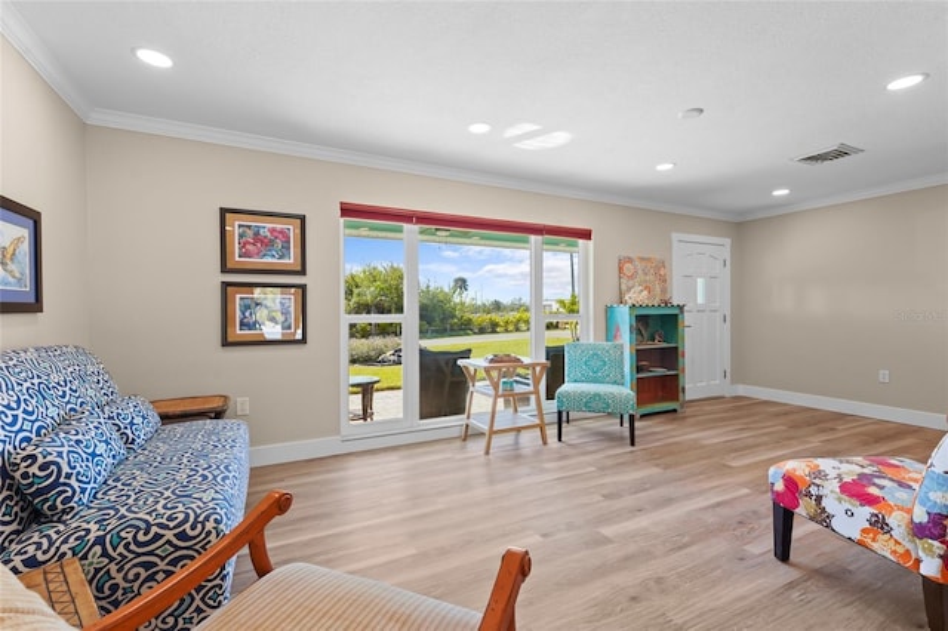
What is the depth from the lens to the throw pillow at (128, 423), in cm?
214.6
